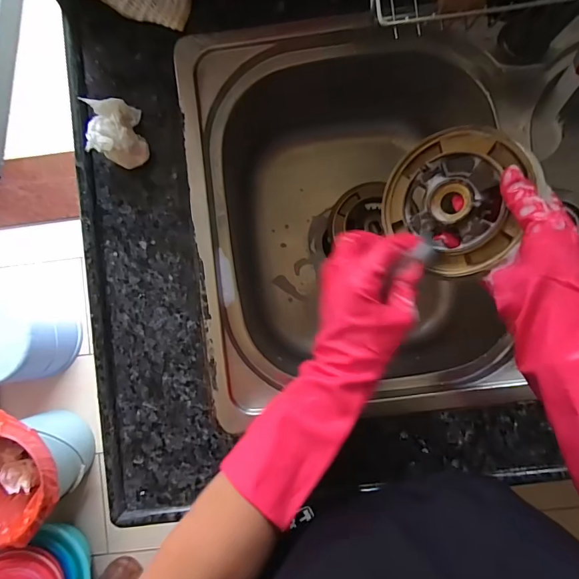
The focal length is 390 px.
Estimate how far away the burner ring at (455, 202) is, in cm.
35.1
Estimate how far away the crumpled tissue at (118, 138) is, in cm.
38.7
